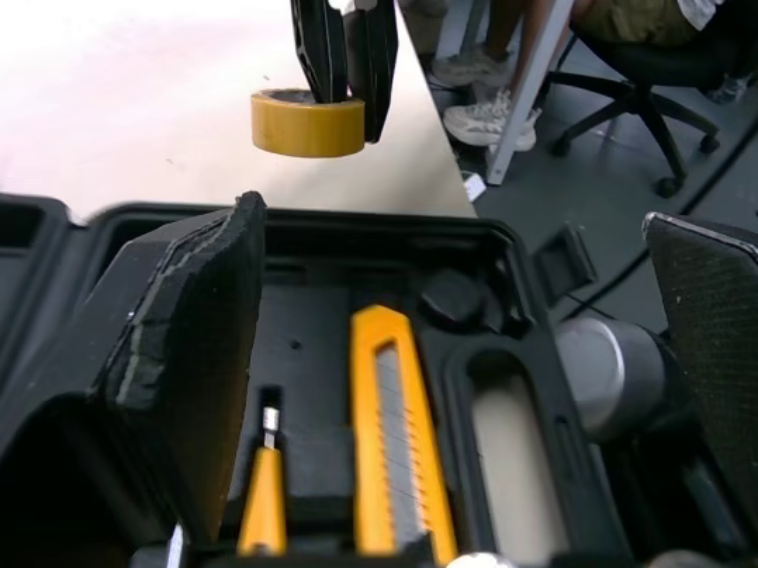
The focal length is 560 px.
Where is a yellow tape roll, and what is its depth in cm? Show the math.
Pixel: (290, 125)
Endpoints: (252, 123), (363, 123)
Span in pixels = 363 - 252 = 111 px
True span ~ 4.7 cm
Distance from the camera = focal length * true span / span in pixels = 560 * 4.7 / 111 = 23.7 cm
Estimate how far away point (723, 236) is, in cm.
7.9
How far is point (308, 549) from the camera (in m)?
0.17
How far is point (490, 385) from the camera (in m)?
0.23
